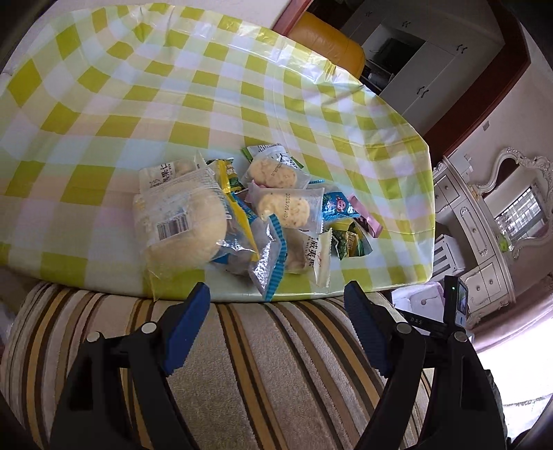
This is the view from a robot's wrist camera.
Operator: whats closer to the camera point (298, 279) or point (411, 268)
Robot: point (298, 279)
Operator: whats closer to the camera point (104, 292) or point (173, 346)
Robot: point (173, 346)
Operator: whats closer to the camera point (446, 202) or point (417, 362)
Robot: point (417, 362)
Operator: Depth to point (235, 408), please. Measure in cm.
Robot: 8.4
